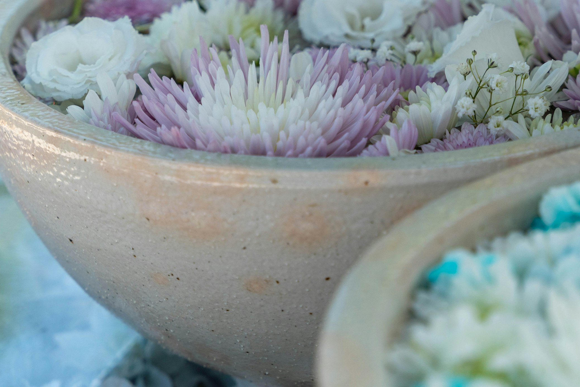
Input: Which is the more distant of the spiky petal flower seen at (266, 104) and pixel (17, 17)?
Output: pixel (17, 17)
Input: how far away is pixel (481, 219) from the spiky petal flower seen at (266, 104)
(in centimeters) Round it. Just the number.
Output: 13
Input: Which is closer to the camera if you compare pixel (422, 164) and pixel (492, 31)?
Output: pixel (422, 164)
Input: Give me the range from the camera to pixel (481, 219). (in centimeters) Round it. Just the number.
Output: 60
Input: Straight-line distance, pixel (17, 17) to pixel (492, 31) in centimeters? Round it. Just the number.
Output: 25
